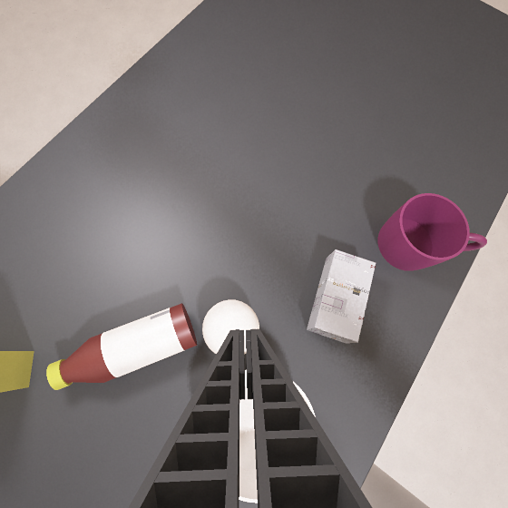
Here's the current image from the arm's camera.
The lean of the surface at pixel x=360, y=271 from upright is 90°.
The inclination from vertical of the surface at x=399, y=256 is 3°.
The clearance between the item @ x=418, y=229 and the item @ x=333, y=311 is 34mm.
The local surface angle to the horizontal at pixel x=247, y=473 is 83°.
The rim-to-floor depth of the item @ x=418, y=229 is 66mm.
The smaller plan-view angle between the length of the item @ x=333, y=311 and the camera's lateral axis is 72°.
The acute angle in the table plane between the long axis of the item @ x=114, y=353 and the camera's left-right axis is 22°.
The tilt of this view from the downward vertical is 17°.
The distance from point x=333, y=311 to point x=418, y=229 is 195mm.
